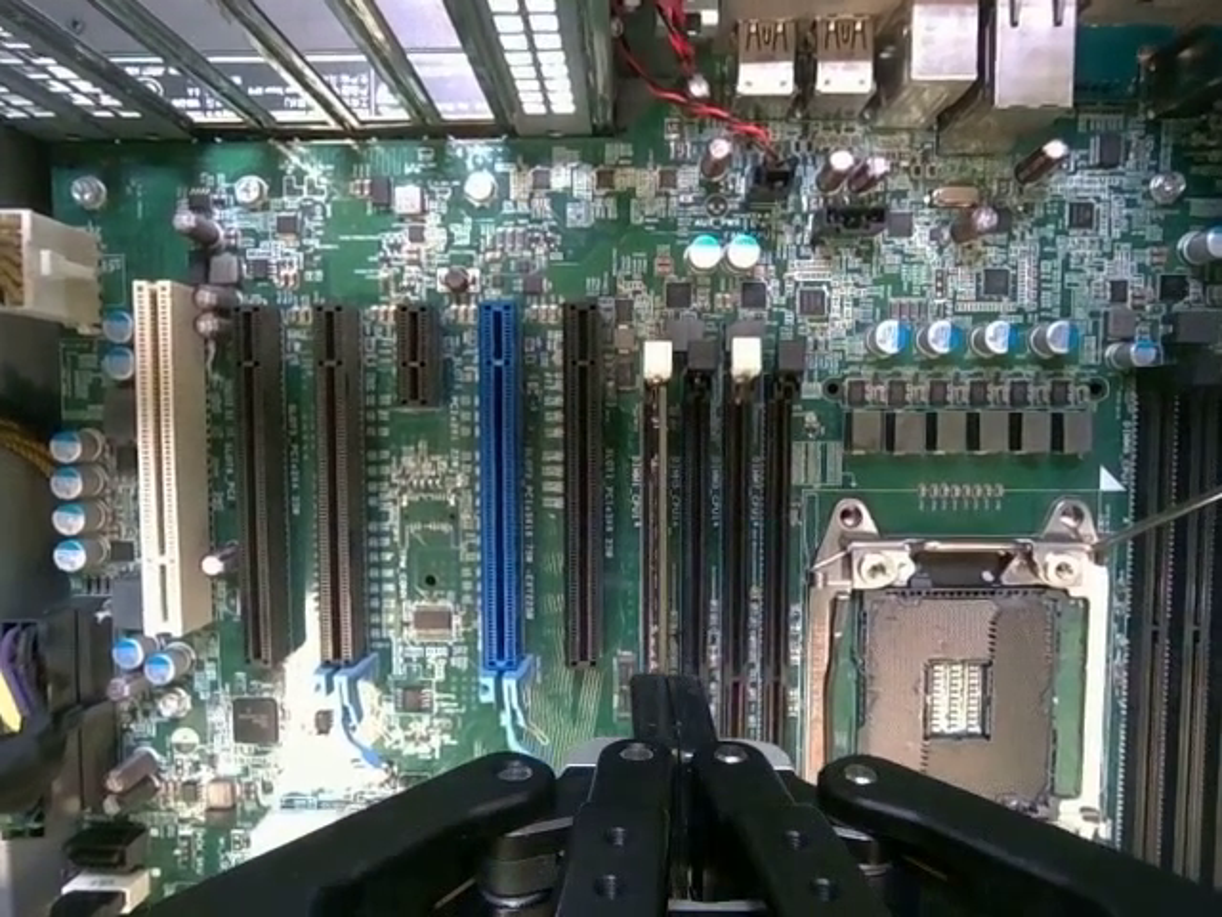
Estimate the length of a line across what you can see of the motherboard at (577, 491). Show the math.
Real size ≈ 26.4 cm
Endpoints: (73, 520), (1131, 460)
Size in the image = √((1131 - 73)² + (520 - 460)²) = 1060 px
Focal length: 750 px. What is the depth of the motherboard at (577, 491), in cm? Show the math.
Distance from the camera = focal length · real size / size in the image = 750 · 26.4 / 1060 = 18.7 cm
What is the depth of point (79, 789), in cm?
18.2
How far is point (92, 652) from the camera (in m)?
0.185
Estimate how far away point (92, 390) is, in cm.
19.1
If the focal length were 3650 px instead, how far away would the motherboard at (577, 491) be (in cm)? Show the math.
Distance from the camera = focal length · real size / size in the image = 3650 · 26.4 / 1060 = 90.9 cm
